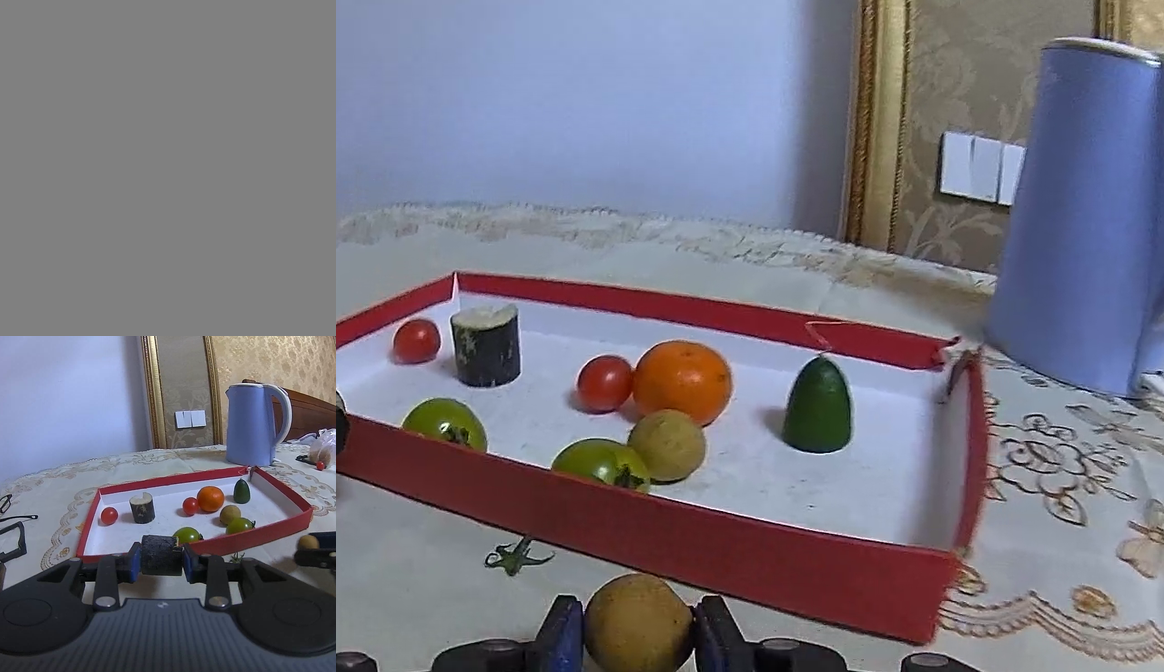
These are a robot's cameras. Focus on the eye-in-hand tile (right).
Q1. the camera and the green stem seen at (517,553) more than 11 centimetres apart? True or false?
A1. True

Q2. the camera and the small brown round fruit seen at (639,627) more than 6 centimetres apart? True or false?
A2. True

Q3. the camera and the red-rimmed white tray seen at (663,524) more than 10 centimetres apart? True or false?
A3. True

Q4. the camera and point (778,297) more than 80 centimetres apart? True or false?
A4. False

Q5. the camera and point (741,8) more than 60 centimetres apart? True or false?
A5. True

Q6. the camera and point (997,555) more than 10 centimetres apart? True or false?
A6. True

